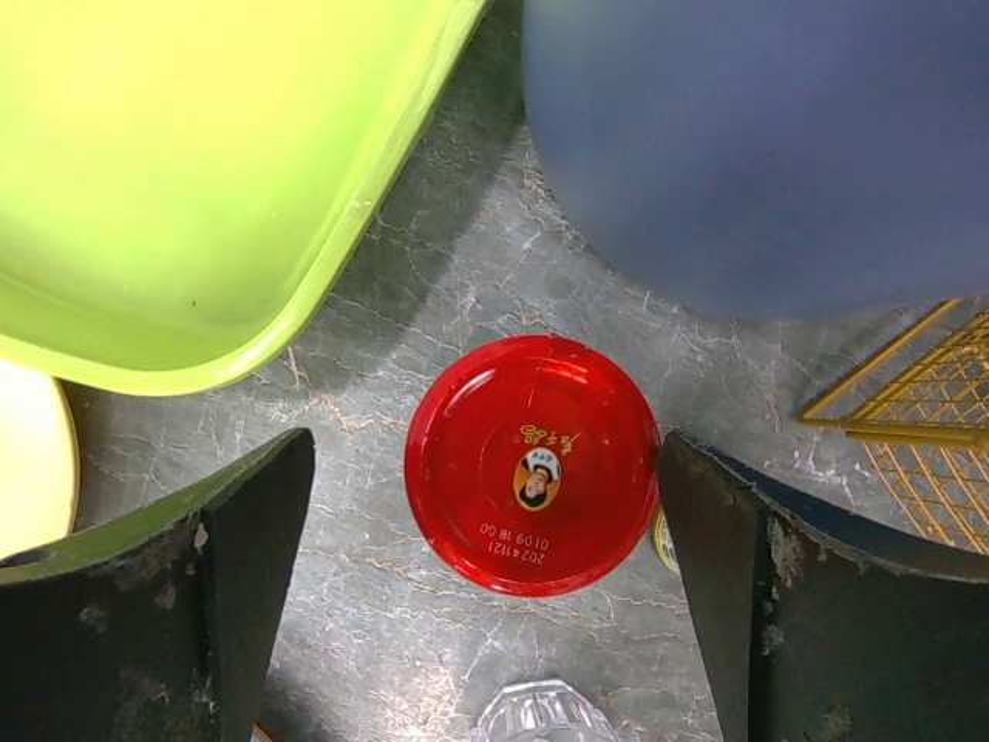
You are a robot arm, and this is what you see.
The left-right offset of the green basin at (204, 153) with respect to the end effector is 5.2 in left.
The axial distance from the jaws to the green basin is 7.1 in.
